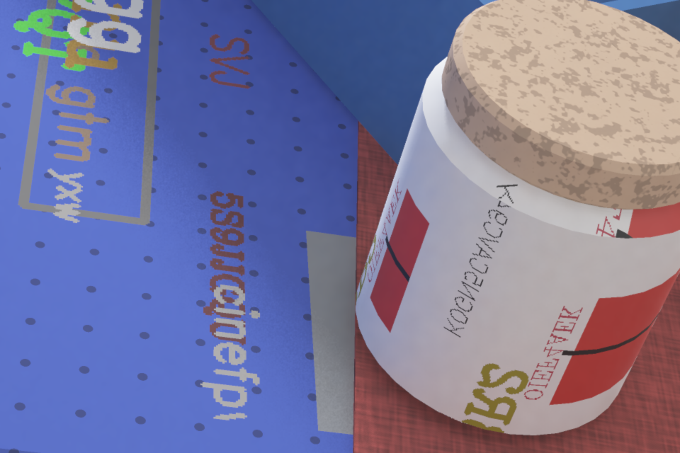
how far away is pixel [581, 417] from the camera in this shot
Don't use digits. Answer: forty-six centimetres
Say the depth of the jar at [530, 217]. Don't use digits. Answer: forty-one centimetres
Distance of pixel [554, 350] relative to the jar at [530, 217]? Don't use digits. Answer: five centimetres
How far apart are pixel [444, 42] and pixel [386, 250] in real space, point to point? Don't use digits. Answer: nine centimetres
